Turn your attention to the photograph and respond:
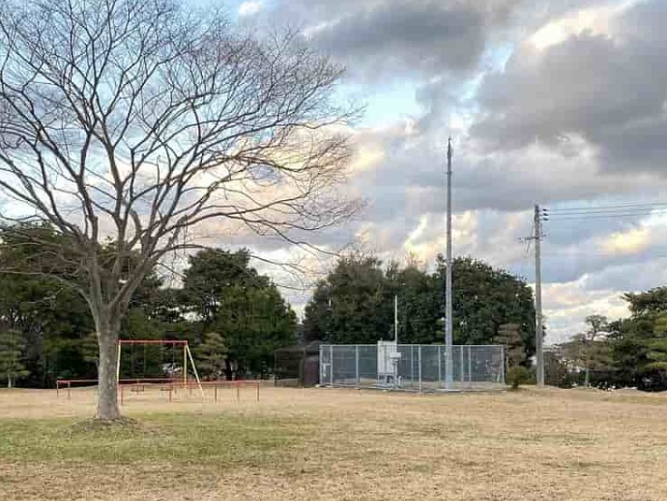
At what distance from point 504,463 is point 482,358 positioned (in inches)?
739

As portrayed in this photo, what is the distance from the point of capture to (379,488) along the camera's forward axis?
7.24 meters

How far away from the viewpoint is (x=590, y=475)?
8195 millimetres

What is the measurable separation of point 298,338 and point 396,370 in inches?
635

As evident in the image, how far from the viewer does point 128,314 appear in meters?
33.5

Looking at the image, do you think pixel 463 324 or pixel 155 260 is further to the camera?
pixel 463 324

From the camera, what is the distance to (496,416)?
1602cm

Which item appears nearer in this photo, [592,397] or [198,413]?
[198,413]

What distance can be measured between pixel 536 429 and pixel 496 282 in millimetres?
25524

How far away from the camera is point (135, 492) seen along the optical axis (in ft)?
22.9

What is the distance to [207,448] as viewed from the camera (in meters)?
10.1

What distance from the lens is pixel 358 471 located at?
8.30m

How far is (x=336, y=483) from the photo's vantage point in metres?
7.55

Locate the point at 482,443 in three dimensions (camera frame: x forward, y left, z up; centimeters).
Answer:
(1110, -207, -269)

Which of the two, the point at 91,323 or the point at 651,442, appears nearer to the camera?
the point at 651,442

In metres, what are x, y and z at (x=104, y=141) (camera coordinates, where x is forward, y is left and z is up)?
(12.00, 3.48, 1.65)

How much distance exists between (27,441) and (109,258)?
329 cm

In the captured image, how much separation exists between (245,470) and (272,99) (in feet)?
20.0

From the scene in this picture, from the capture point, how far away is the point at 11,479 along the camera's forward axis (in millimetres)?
7618

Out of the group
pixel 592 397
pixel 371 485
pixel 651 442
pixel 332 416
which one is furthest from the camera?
pixel 592 397

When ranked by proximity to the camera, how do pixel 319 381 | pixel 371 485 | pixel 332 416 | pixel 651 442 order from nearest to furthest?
pixel 371 485
pixel 651 442
pixel 332 416
pixel 319 381

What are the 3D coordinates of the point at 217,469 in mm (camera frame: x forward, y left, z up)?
(8358, 1241, -2355)

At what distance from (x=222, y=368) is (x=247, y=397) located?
12.8 meters
